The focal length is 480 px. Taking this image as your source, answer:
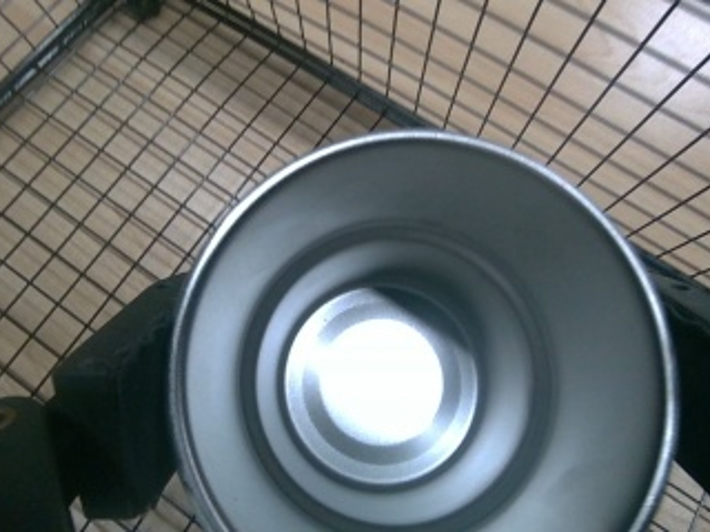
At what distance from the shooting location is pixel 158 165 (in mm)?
183

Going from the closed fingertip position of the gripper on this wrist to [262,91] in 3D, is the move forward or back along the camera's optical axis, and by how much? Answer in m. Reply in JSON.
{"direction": "forward", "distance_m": 0.078}

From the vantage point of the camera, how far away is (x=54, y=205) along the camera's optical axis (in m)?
0.179

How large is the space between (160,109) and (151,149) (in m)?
0.017

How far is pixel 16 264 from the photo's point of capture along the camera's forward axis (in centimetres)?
17.3

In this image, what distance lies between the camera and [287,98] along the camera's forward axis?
7.45 inches

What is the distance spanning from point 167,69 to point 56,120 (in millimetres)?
46

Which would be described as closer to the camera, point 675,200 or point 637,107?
point 675,200

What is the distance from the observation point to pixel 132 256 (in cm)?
17.3

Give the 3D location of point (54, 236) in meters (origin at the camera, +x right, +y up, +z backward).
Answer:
(-0.108, 0.011, -0.175)

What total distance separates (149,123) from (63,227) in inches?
1.97

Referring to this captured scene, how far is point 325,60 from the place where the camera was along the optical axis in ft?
0.613

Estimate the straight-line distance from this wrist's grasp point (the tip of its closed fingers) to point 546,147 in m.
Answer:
0.107

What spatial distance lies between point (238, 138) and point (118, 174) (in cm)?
4.6

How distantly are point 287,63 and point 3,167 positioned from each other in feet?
0.373

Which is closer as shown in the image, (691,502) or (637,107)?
(691,502)

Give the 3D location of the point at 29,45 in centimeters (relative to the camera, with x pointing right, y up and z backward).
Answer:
(-13.0, 8.8, -19.6)

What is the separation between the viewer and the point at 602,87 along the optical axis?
190mm

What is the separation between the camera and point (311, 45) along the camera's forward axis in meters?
0.192

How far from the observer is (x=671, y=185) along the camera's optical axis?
180 mm

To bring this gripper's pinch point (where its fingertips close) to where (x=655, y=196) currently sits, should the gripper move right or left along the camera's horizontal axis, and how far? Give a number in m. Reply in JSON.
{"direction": "right", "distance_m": 0.102}

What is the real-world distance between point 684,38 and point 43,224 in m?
0.263

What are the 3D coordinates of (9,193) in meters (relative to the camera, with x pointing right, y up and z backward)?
(-0.127, 0.027, -0.180)

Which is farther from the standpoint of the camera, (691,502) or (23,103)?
(23,103)

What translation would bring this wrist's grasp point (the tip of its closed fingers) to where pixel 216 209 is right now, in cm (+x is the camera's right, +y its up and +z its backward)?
(-6.3, 2.7, -6.6)
